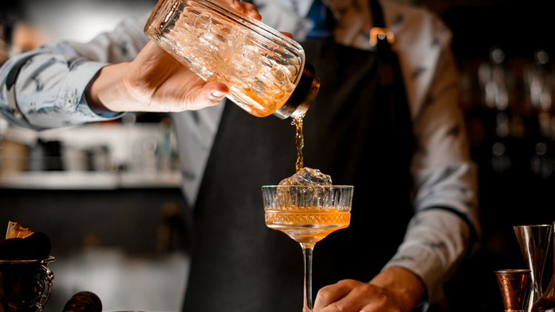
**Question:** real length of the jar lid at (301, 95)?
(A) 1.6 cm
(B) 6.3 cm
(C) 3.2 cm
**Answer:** B

